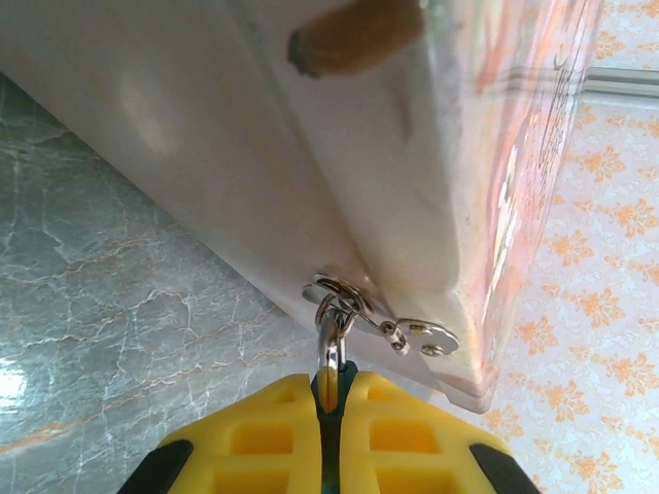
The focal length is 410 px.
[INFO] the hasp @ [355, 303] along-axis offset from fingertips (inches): 0.4
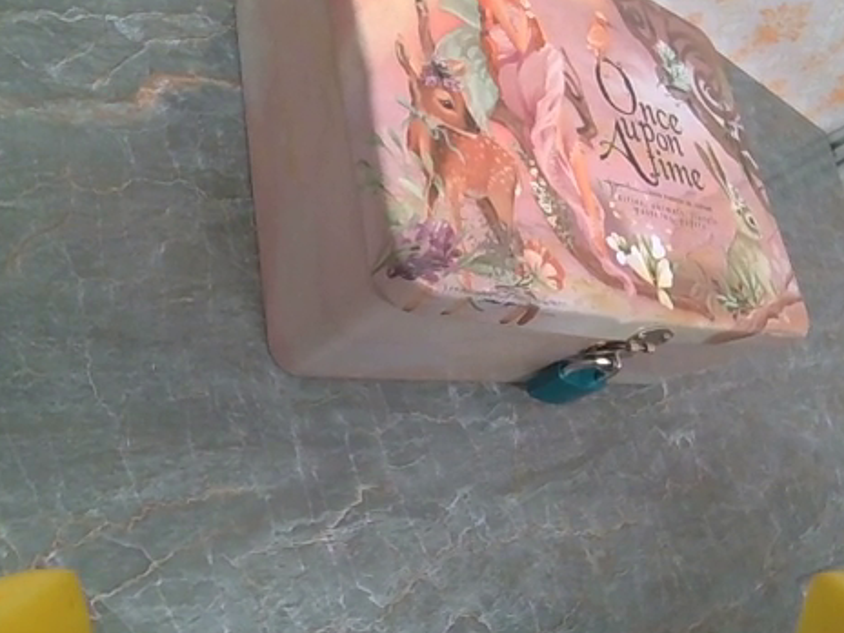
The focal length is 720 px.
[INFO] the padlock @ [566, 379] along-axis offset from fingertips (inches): 7.4
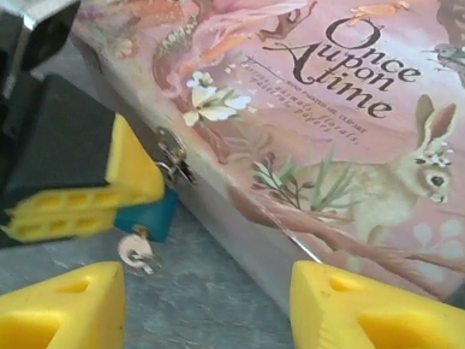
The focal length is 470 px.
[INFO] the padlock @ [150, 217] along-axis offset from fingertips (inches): 4.0
